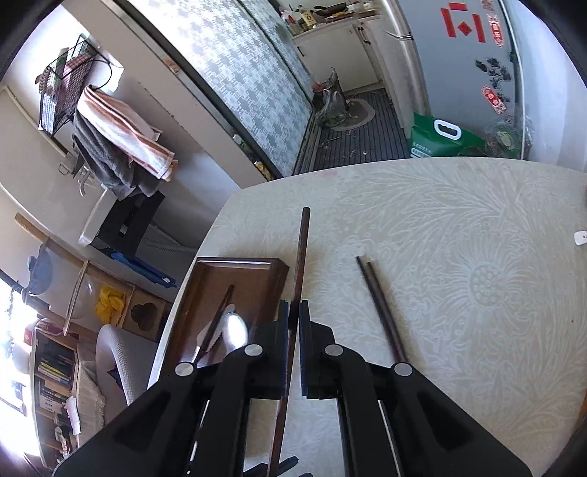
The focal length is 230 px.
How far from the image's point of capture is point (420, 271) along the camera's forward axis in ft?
0.701

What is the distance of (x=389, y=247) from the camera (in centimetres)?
24.7

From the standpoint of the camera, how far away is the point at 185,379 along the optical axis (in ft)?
0.199

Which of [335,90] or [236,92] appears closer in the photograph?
[236,92]

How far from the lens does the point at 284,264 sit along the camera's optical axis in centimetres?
29.5

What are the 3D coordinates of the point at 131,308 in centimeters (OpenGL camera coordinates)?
(-89.2, -33.9, -98.2)

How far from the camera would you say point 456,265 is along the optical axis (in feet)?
0.635

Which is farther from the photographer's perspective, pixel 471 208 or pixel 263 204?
pixel 263 204

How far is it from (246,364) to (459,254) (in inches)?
9.33

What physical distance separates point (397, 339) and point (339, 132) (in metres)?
1.559

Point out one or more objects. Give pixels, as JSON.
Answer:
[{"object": "stick", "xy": [299, 272]}]

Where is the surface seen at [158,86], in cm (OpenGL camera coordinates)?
(-40.3, 48.5, -45.4)

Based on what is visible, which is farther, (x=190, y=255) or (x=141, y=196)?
(x=190, y=255)

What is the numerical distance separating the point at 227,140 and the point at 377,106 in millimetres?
1323

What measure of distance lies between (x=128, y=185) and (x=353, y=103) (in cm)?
178.1

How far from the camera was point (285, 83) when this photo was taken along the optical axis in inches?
47.49

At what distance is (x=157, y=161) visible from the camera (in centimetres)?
51.3

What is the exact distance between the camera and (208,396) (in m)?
0.065
